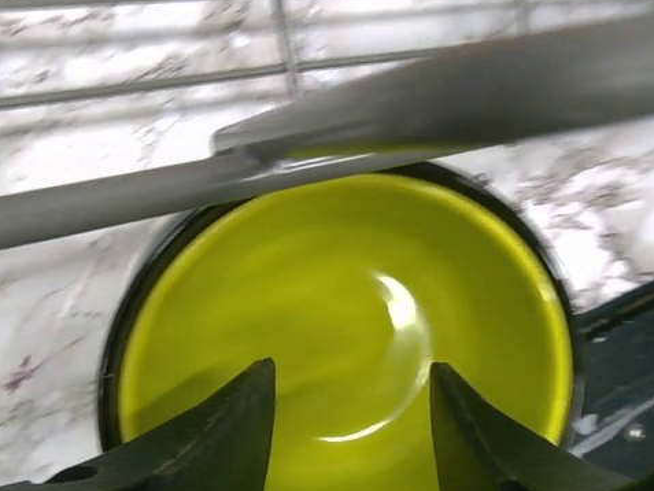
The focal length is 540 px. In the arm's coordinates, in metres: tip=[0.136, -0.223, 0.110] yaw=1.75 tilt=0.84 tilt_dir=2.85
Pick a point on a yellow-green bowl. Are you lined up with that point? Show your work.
Yellow-green bowl: at (361, 279)
Spot straight below the gripper: (322, 356)
Gap right in the picture ≈ 0.012 m
Gap up in the picture ≈ 0.024 m
Picture right, in the arm's axes = (cos(yaw), sin(yaw)) = (cos(1.75), sin(1.75)) = (-0.178, 0.984)
Picture up, in the arm's axes = (-sin(yaw), cos(yaw)) = (-0.984, -0.178)
Move = gap right × picture right + gap up × picture up = 0.012 × (-0.178, 0.984) + 0.024 × (-0.984, -0.178) = (-0.026, 0.008) m
Goal = tip + move = (0.136, -0.223) + (-0.026, 0.008) = (0.110, -0.215) m
Length of the move = √((-0.026)² + 0.008²) = 0.027 m
Lined up (within 0.02 m)? 0.027 ≥ 0.02, so no
